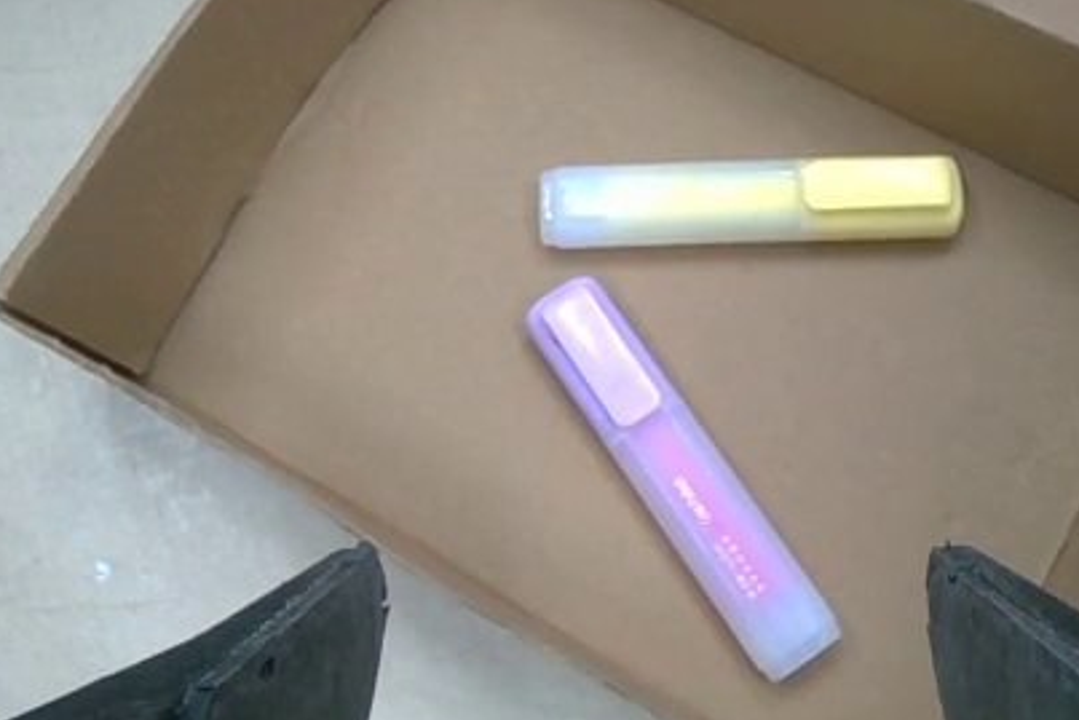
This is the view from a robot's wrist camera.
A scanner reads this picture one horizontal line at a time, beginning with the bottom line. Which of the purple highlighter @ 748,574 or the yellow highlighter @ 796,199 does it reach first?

The purple highlighter.

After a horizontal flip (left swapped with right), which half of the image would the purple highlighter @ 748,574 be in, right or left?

Left.

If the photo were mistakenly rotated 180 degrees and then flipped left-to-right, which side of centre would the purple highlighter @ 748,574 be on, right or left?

Right.

